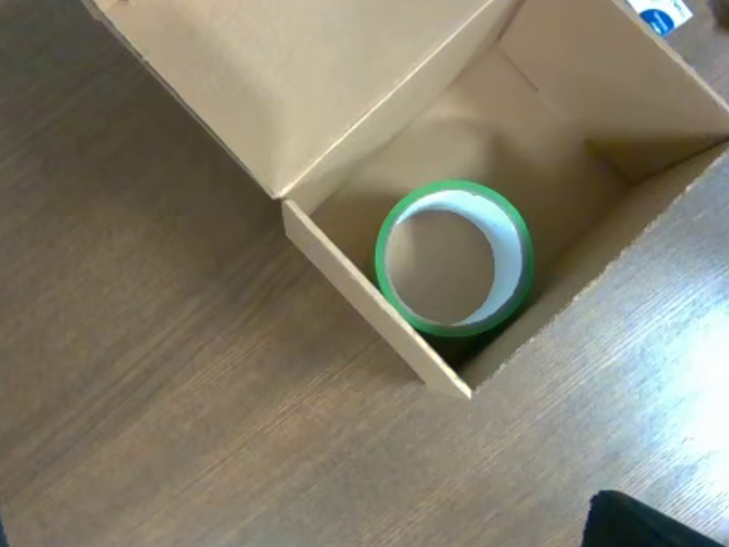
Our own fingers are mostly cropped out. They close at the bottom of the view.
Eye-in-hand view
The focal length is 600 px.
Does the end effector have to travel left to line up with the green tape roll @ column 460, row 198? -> no
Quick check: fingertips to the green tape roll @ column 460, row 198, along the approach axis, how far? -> 279 millimetres
